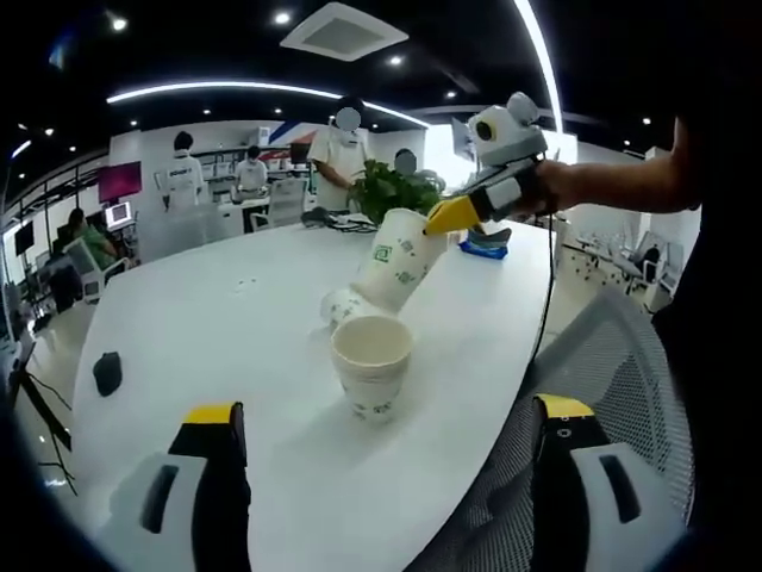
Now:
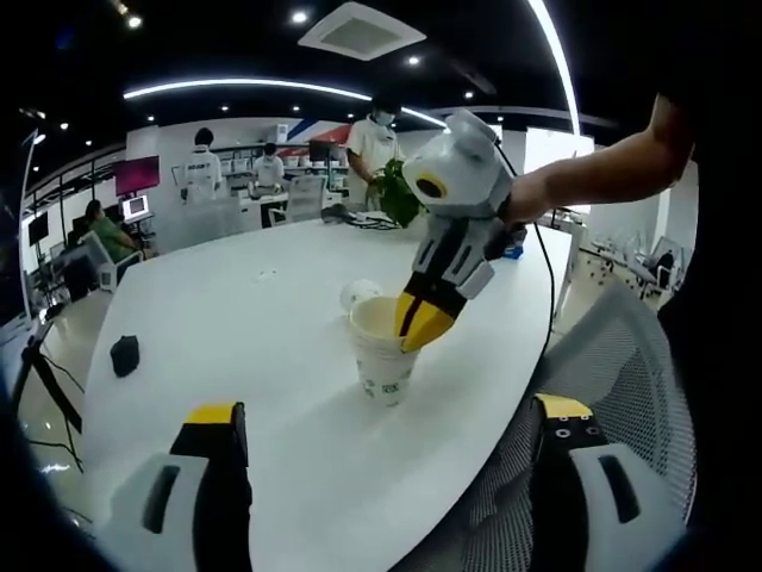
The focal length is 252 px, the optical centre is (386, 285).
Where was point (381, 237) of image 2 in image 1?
[363, 240]
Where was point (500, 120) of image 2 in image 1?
hidden
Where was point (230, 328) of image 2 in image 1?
[212, 340]
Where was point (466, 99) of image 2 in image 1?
[448, 99]
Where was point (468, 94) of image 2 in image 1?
[450, 94]
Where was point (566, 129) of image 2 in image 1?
[548, 127]
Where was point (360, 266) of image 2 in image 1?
[343, 271]
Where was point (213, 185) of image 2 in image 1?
[195, 190]
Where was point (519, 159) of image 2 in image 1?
hidden
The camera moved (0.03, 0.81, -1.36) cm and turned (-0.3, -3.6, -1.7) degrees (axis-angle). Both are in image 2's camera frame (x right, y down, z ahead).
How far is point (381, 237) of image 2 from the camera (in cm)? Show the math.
In image 1: (363, 240)
Lens distortion: small
Corrected for the turn = (363, 240) rotated by (0.3, 3.6, 1.7) degrees = (380, 238)
Parallax in x = 380 - 381 = -1 px, too small to triangulate
Estimated depth ≈ 97.1 cm
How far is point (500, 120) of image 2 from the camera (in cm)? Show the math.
In image 1: hidden, so can't triangulate
Estimated depth ≈ 455.5 cm
